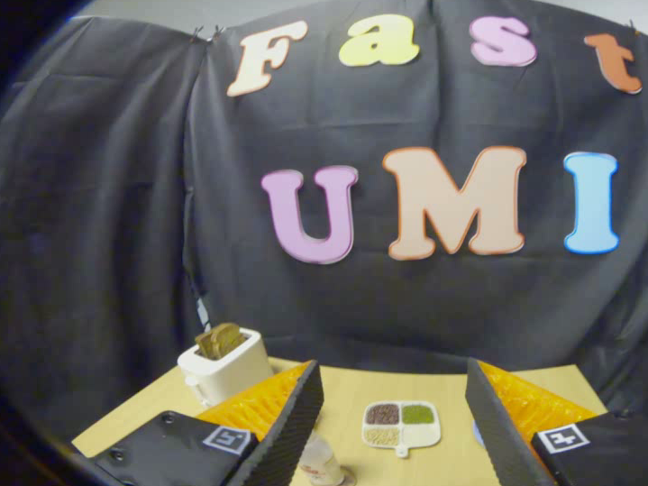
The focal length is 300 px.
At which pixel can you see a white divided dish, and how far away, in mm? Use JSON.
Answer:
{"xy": [402, 426], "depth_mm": 453}

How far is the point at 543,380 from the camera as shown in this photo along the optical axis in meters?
0.47

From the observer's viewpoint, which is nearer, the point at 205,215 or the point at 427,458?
the point at 427,458

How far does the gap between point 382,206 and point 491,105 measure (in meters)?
0.41

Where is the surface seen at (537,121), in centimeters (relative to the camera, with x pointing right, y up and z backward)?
(48.8, 35.4, -51.8)

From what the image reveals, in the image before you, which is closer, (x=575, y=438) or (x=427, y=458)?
(x=575, y=438)

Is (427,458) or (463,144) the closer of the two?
(427,458)

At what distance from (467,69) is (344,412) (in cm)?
98.7

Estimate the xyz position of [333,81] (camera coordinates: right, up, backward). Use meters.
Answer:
(-0.007, 0.536, -0.747)

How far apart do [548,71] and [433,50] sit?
1.042ft

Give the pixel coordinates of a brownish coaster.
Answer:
(345, 484)

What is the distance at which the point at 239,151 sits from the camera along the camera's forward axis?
94.7 cm

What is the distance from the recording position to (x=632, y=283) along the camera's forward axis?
44.9cm

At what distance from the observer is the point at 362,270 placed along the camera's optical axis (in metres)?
0.81

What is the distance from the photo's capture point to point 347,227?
0.80 m

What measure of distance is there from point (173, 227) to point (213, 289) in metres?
0.31

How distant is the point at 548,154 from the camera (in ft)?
1.72

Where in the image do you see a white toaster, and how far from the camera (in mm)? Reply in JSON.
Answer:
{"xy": [223, 369], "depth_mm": 537}

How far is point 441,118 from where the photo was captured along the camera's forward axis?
0.63 m

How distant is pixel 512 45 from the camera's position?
49.1 cm
